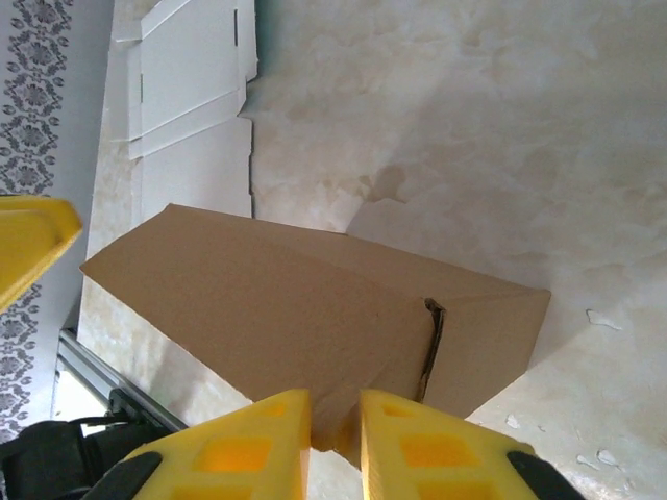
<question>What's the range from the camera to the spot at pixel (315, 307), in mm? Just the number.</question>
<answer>131</answer>
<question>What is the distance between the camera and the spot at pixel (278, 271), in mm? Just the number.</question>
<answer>149</answer>
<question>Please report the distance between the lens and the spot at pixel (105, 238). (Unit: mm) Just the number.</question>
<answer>587</answer>
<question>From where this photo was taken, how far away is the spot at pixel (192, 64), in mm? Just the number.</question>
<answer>465</answer>
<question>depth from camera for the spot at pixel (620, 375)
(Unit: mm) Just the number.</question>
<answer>210</answer>
